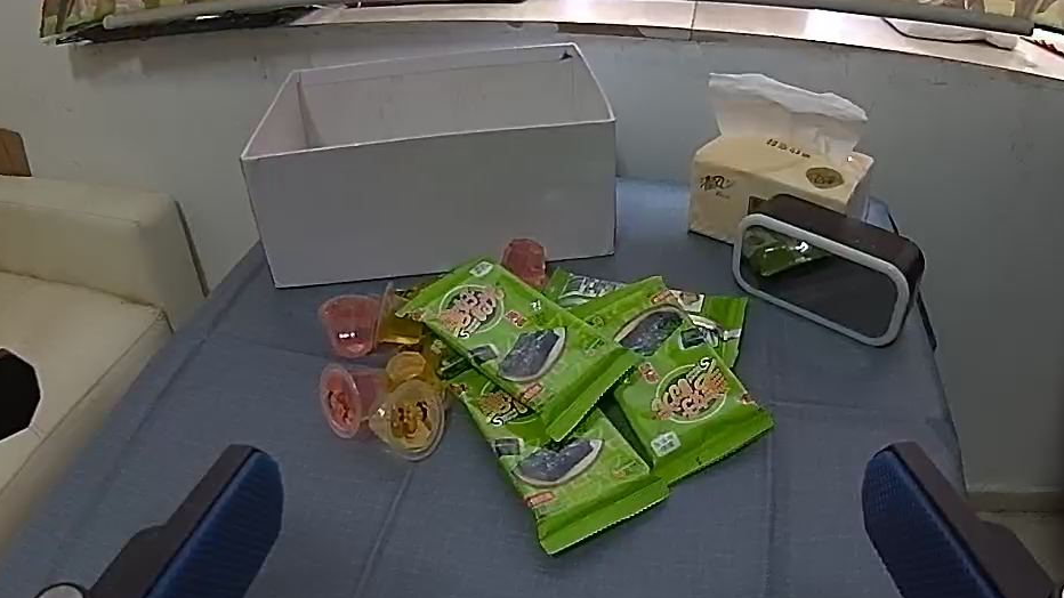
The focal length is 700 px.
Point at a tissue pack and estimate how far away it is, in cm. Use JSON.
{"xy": [783, 138], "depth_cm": 55.1}
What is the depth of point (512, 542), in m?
0.356
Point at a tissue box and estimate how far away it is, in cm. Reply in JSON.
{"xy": [733, 169], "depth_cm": 54.8}
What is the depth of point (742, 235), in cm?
51.2
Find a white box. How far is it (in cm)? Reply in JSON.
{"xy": [378, 169], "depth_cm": 50.6}
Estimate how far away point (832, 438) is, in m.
0.405
